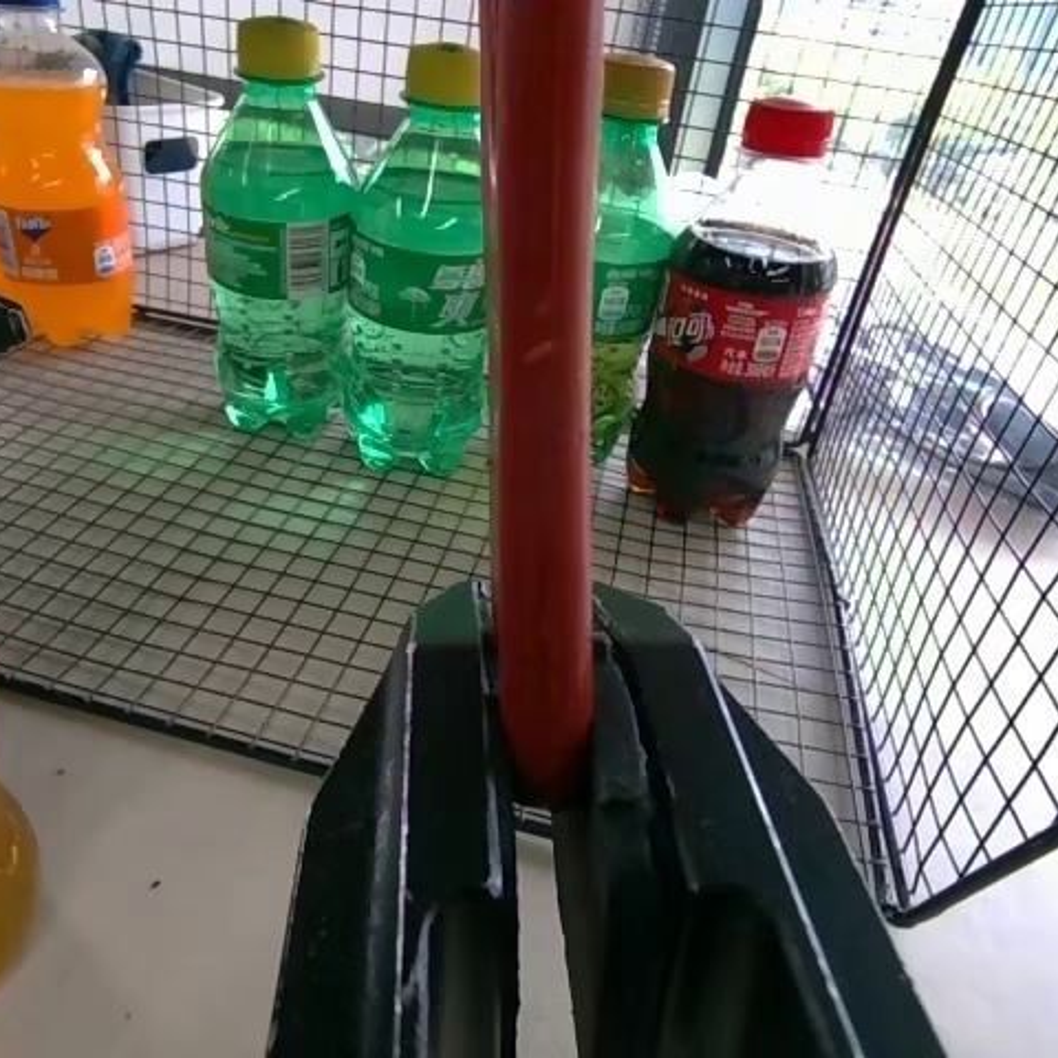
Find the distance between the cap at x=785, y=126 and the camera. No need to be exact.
Depth: 29 centimetres.

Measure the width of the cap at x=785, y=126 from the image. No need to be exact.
I'd put it at 2 centimetres.

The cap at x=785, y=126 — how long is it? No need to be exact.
Estimated 3 centimetres.

